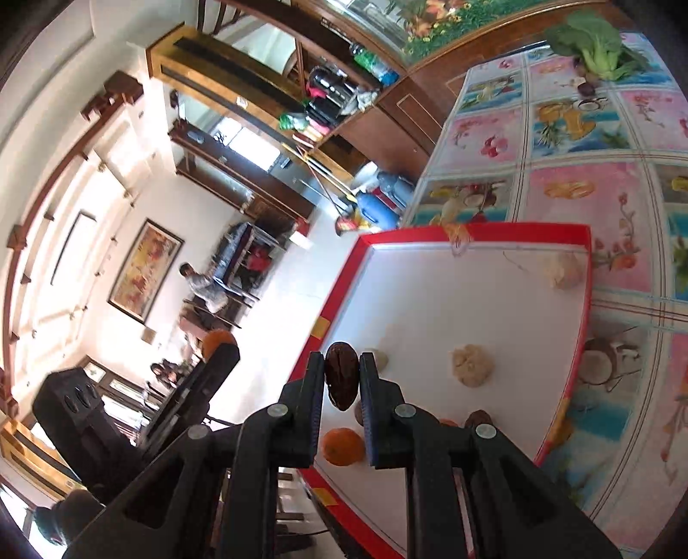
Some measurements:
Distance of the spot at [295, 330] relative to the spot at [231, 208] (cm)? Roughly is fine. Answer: approx 339 centimetres
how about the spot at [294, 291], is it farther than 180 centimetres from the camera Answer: yes
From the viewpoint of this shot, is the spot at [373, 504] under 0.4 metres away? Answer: yes
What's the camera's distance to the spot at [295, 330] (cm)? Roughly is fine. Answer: I'd estimate 220 centimetres.
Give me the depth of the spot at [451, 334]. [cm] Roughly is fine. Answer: Somewhere near 19 centimetres.
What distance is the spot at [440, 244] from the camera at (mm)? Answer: The camera is 228 millimetres from the spot at [440, 244].
